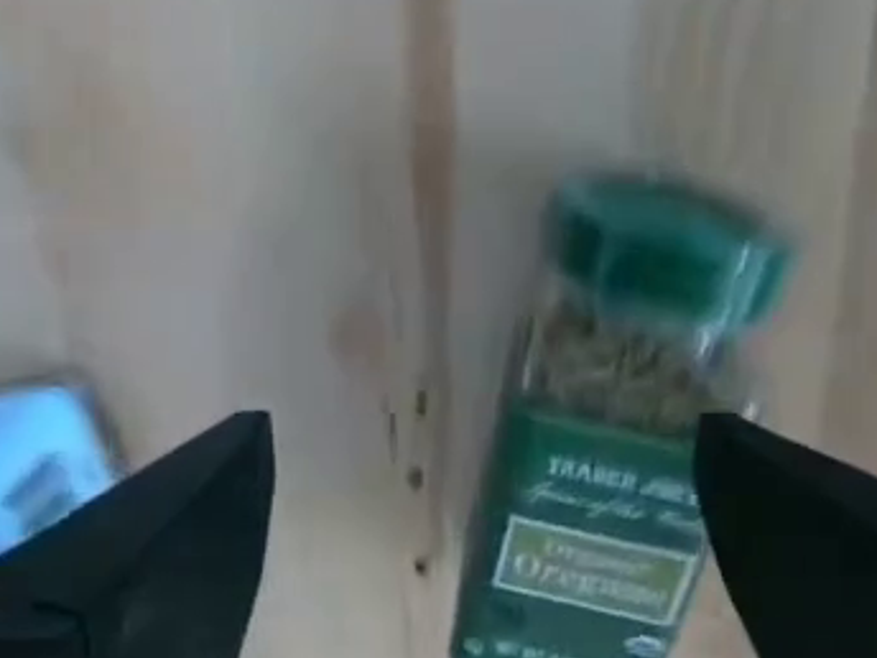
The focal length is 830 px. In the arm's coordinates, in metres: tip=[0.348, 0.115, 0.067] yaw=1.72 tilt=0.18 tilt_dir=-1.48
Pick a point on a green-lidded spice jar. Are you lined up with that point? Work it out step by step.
Green-lidded spice jar: pixel (664, 276)
Spot straight below the gripper: (511, 334)
Offset right in the picture ≈ 0.023 m
Offset up in the picture ≈ 0.013 m
Picture right, in the arm's axes = (cos(yaw), sin(yaw)) = (cos(1.72), sin(1.72)) = (-0.149, 0.989)
Picture up, in the arm's axes = (-sin(yaw), cos(yaw)) = (-0.989, -0.149)
Move = offset right × picture right + offset up × picture up = 0.023 × (-0.149, 0.989) + 0.013 × (-0.989, -0.149) = (-0.016, 0.021) m
Target = tip + move = (0.348, 0.115) + (-0.016, 0.021) = (0.332, 0.136) m
Distance to move = √((-0.016)² + 0.021²) = 0.026 m
Lined up (within 0.02 m)? 0.026 ≥ 0.02, so no
